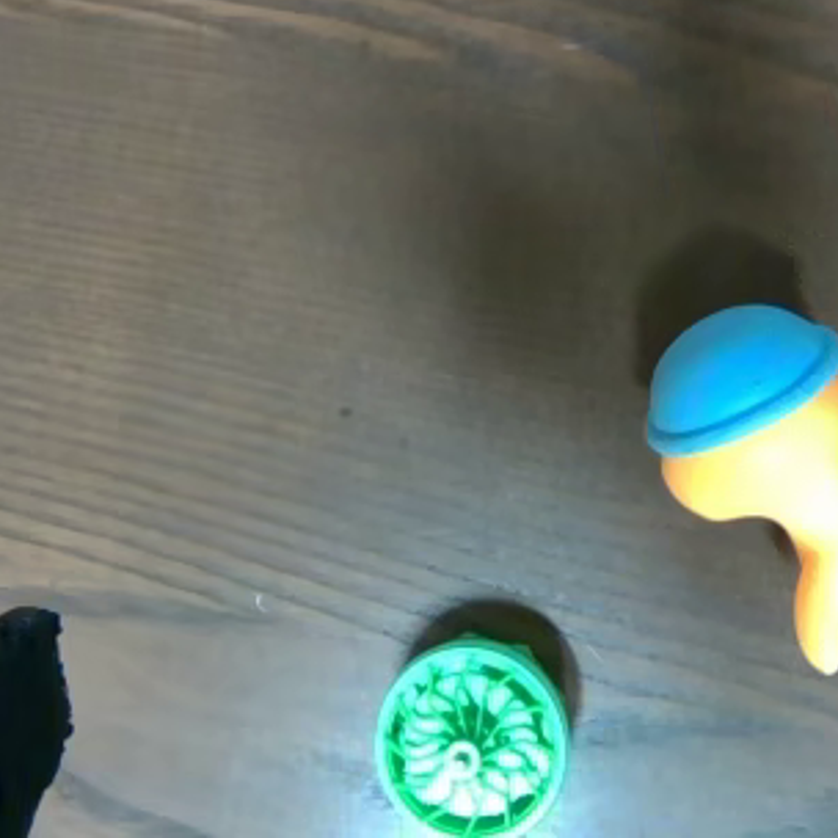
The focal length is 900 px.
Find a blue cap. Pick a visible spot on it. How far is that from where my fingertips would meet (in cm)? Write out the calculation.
Where the fingertips would meet: at (469, 660), depth ~ 9.5 cm
Blue cap: at (756, 356), depth ~ 21.4 cm
Forward = object depth - fingertip depth = 21.4 - 9.5 = 11.9 cm
Right of the fingertips ~ 6.7 cm
Down from the fingertips ~ -3.0 cm
Distance = sqrt(forward**2 + right**2 + down**2) = sqrt(11.9**2 + 6.7**2 + (-3.0)**2) = 14.0 cm
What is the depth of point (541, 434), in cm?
26.7
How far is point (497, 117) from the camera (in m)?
0.283
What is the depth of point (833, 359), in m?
0.212
